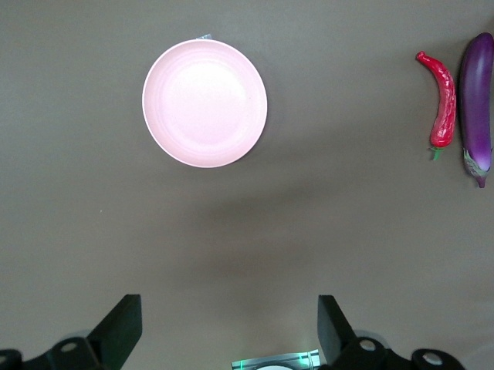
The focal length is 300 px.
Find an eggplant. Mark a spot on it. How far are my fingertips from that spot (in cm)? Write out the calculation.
Where the fingertips would meet: at (230, 301), depth ≈ 16.4 cm
Eggplant: at (476, 95), depth ≈ 46.4 cm
Forward = object depth - fingertip depth = 46.4 - 16.4 = 30.0 cm
Right of the fingertips ≈ 36.6 cm
Down from the fingertips ≈ -20.7 cm
Straight-line distance = √(forward² + right² + down²) = √(30.0² + 36.6² + (-20.7)²) = 51.7 cm
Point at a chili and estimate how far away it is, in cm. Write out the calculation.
Location: (441, 101)
Opposite edges: (433, 57), (447, 145)
Span in the image = √((447 - 433)² + (145 - 57)²) = 89 px
Real span ≈ 14.2 cm
Depth = focal length × real span / span in the image = 300 × 14.2 / 89 = 47.9 cm
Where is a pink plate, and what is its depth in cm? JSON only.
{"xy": [204, 104], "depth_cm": 48.9}
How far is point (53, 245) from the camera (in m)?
0.573
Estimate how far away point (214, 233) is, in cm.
56.5
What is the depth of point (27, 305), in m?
0.614
